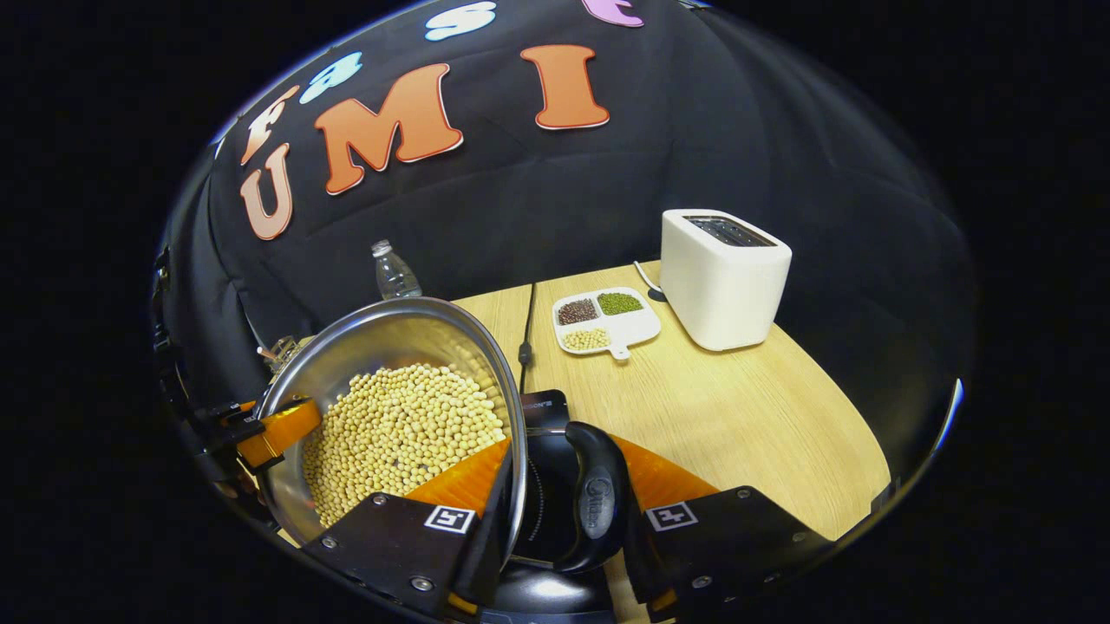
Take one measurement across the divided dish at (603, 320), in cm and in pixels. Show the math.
Real size ≈ 16.1 cm
Edge pixels: (556, 334), (658, 316)
Size in pixels = √((658 - 556)² + (334 - 316)²) = 104 px
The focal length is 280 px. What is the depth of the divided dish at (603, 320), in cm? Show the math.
Distance from the camera = focal length × real size / size in pixels = 280 × 16.1 / 104 = 43.3 cm
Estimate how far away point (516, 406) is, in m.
0.115
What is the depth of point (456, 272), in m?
0.659
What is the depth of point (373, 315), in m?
0.203
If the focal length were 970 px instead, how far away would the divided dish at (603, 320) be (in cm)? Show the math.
Distance from the camera = focal length × real size / size in pixels = 970 × 16.1 / 104 = 150.2 cm
